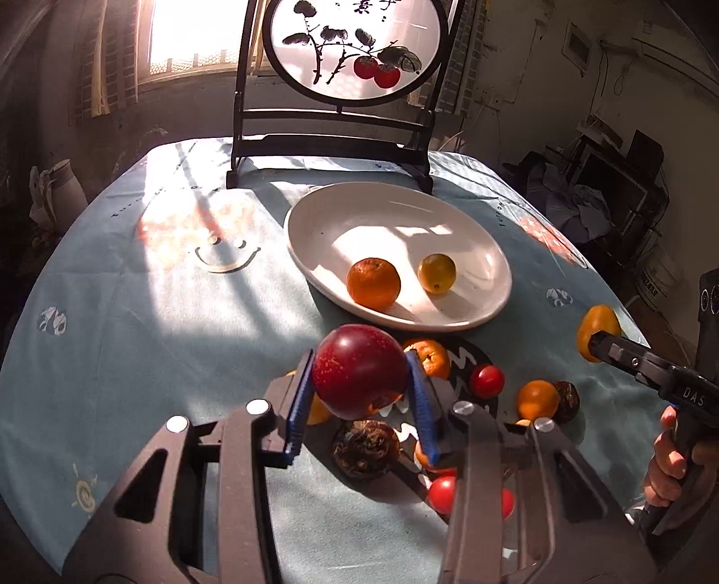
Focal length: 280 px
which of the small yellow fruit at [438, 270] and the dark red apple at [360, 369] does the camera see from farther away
The small yellow fruit
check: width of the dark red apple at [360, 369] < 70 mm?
Yep
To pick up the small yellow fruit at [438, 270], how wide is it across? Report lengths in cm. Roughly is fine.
4 cm
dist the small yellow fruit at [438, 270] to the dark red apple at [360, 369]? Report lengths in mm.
183 mm
